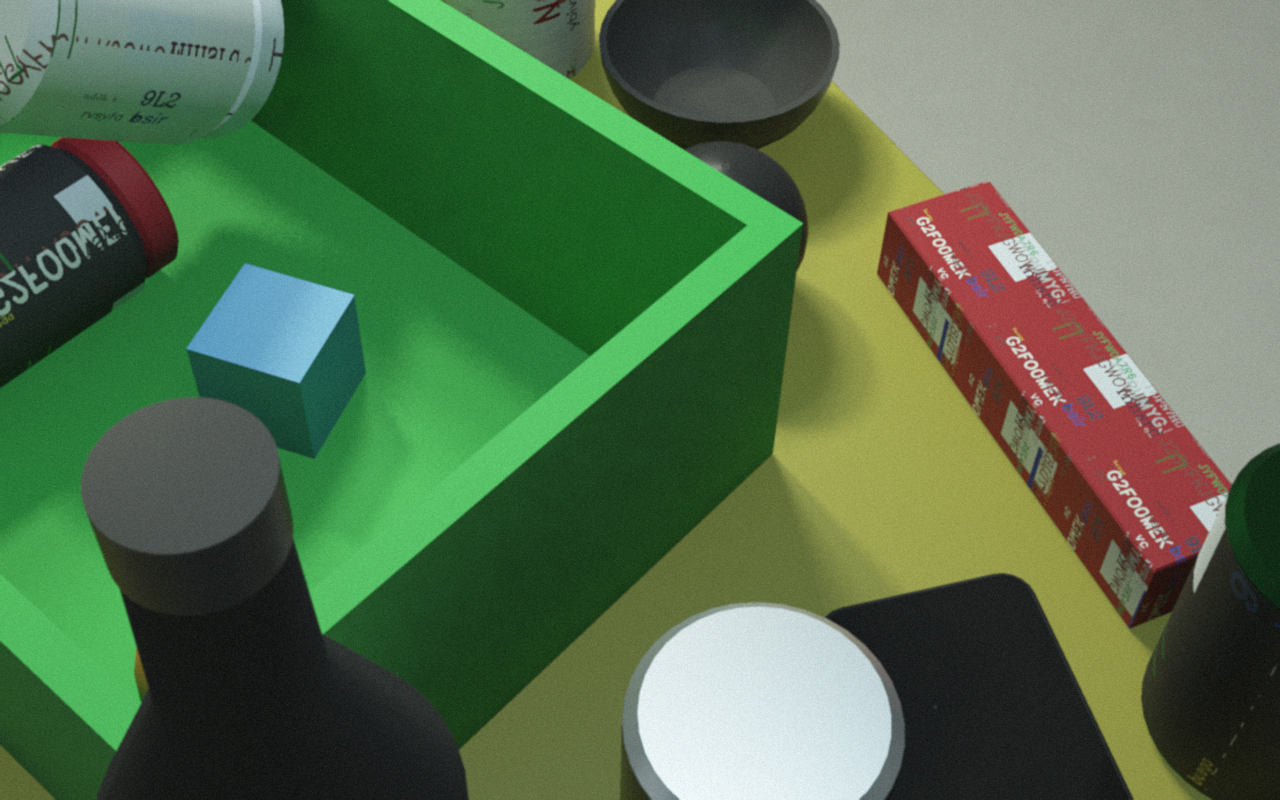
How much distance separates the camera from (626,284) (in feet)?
2.081

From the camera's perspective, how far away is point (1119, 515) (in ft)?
1.968

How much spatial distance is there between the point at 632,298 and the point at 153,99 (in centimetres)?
18.0

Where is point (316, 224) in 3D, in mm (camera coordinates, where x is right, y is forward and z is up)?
(-130, 723, 71)

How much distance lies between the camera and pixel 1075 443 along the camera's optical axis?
0.619 meters

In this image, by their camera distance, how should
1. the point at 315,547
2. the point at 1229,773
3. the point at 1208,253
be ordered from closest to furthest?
1. the point at 1229,773
2. the point at 315,547
3. the point at 1208,253

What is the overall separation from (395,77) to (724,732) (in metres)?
0.304

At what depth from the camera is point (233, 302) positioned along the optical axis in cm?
63.8

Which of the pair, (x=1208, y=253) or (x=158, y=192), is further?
(x=1208, y=253)

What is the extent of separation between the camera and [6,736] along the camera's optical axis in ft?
1.828

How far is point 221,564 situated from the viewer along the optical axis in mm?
271

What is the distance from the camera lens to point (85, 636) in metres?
0.600

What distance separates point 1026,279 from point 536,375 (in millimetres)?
186

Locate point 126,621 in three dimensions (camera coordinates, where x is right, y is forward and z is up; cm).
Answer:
(-17.3, 60.4, -7.5)

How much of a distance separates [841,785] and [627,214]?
229 mm

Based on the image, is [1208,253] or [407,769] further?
[1208,253]

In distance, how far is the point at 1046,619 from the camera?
608 mm
